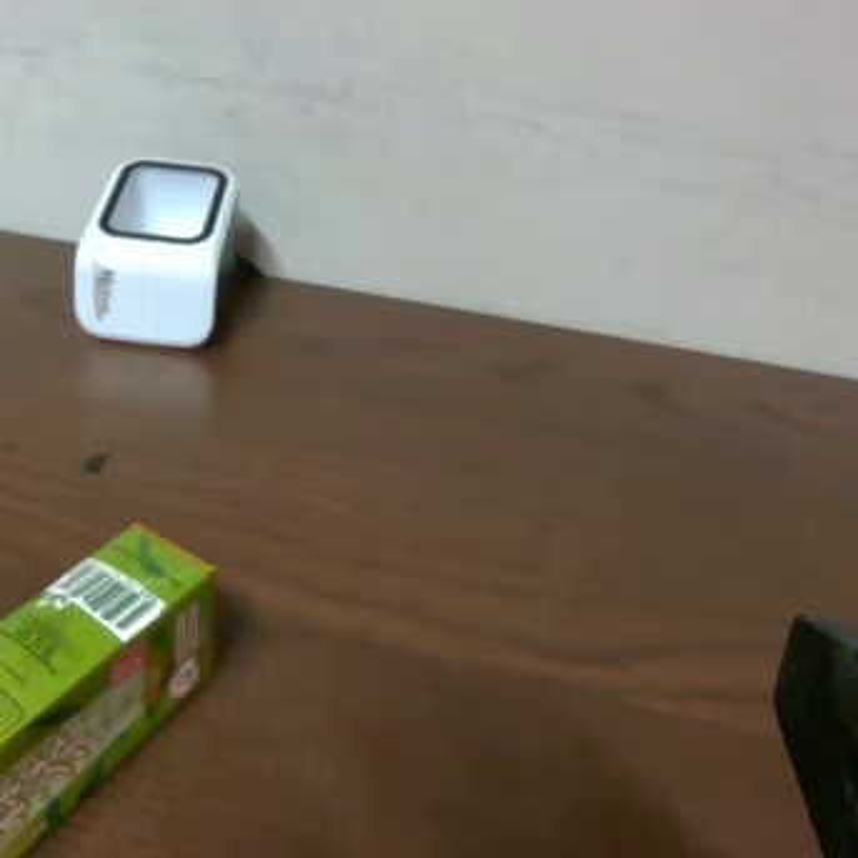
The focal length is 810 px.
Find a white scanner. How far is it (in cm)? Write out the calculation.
Position in the image: (156, 236)
Opposite edges: (80, 242), (231, 261)
Size in pixels = √((231 - 80)² + (261 - 242)²) = 152 px
True size ≈ 8.9 cm
Depth = focal length · true size / size in pixels = 810 · 8.9 / 152 = 47.4 cm
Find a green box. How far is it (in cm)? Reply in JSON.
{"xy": [86, 669], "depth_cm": 22.1}
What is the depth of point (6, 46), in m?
0.57
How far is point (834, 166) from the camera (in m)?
0.49
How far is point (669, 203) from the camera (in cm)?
52.3
